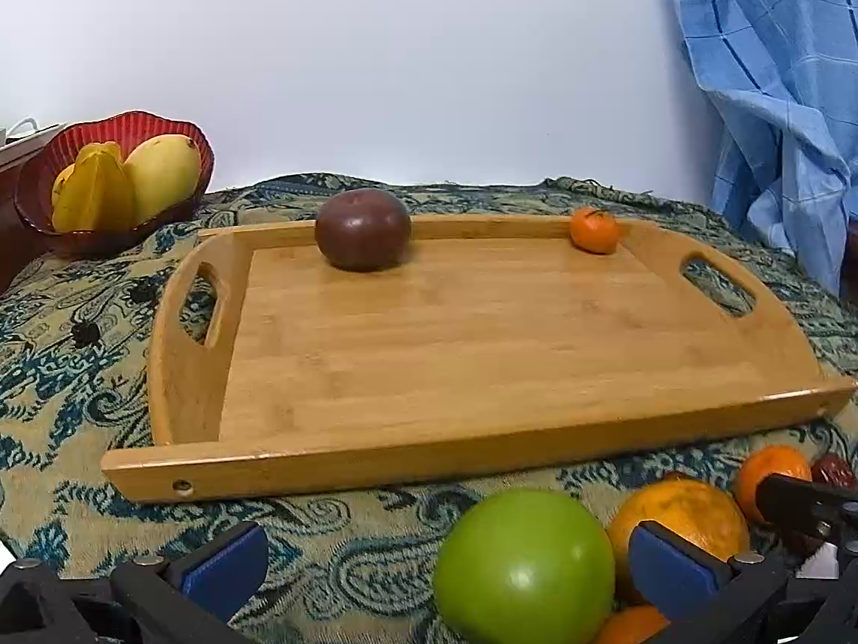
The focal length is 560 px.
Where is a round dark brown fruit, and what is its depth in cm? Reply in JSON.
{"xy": [364, 229], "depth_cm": 34.7}
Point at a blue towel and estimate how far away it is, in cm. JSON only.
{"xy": [806, 22], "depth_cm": 52.8}
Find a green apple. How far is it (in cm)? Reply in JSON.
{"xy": [523, 571], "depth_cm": 15.2}
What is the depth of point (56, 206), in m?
0.389
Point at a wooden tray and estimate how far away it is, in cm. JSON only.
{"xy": [511, 347], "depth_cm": 29.8}
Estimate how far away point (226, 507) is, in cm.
20.7
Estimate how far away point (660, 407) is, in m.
0.235
